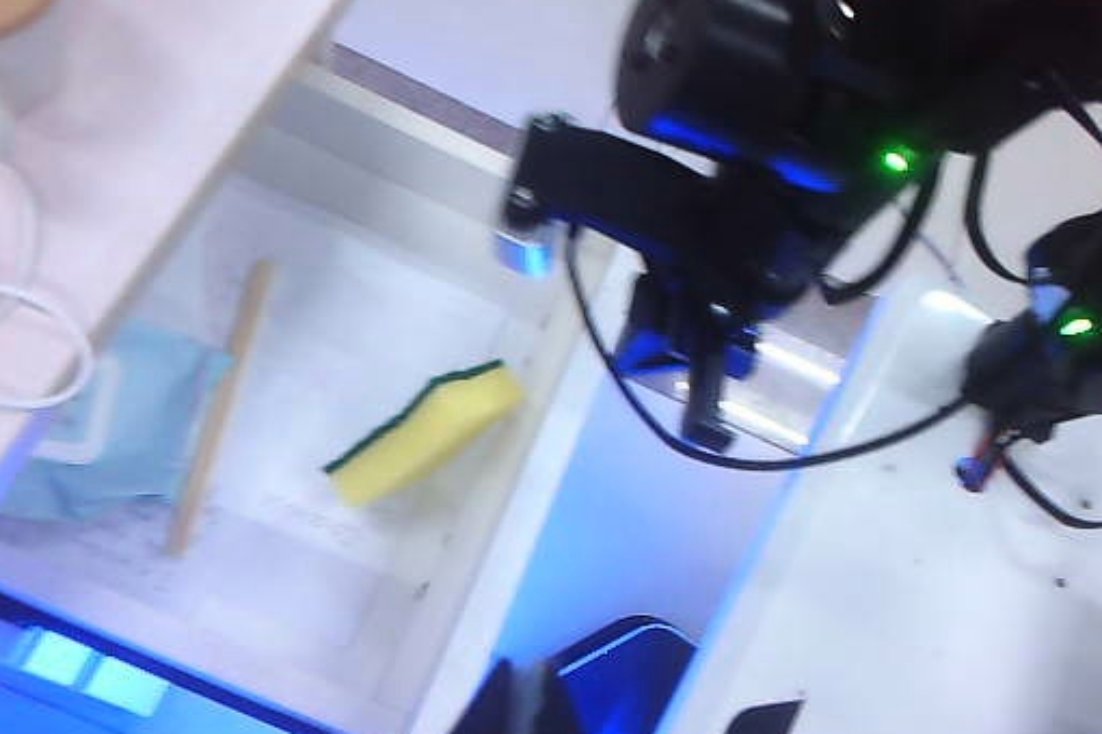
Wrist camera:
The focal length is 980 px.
Along the viewing direction, how far away is the blue cloth? Roughly is fine. Reply in plain English. Depth: 57 cm.
Is the breadth of the cleaning sponge smaller than 2 cm? Answer yes or no. No.
please estimate depth for the cleaning sponge
Roughly is fine. Reply in plain English. About 54 cm from the camera.
What's the distance from my viewpoint to the wooden stick? Roughly is fine. Reply in plain English. Its depth is about 61 cm.
Please tell me the depth of the open drawer as seen from the camera. Roughly is fine. Reply in plain English. Looks like 52 cm.
How long is the cleaning sponge in actual size? Roughly is fine. Reply in plain English. I'd say 12 cm.
